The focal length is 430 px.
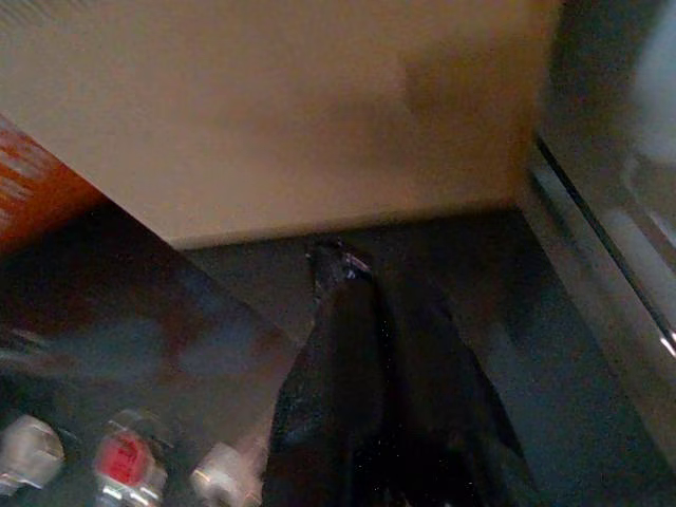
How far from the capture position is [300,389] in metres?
0.063

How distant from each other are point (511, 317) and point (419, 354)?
0.118 meters

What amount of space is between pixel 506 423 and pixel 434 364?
0.013 metres

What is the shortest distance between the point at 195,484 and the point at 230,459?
1.6 centimetres

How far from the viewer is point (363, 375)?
0.201 ft

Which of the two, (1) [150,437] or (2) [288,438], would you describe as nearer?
(2) [288,438]

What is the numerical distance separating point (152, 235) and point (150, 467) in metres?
0.107

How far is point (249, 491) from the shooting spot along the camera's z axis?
5.87 inches

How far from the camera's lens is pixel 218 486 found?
0.501ft

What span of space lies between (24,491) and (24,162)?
13.4cm

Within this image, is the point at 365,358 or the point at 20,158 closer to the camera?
the point at 365,358

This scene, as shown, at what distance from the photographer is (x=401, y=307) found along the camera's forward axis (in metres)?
0.072

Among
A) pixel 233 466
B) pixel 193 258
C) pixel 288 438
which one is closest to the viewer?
pixel 288 438

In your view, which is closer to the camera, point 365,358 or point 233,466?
point 365,358

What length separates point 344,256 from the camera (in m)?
0.109

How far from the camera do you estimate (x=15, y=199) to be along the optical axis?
7.35 inches

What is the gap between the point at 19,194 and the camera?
186 mm

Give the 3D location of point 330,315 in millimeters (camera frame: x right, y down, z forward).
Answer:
(-1, 11, 71)

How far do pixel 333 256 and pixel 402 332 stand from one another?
0.148 feet

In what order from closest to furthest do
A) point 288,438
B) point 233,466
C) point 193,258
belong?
point 288,438 < point 233,466 < point 193,258

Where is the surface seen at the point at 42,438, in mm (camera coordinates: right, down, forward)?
(-124, 80, 179)

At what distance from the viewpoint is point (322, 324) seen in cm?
7.0

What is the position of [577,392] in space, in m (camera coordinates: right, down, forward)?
(0.084, 0.050, 0.148)
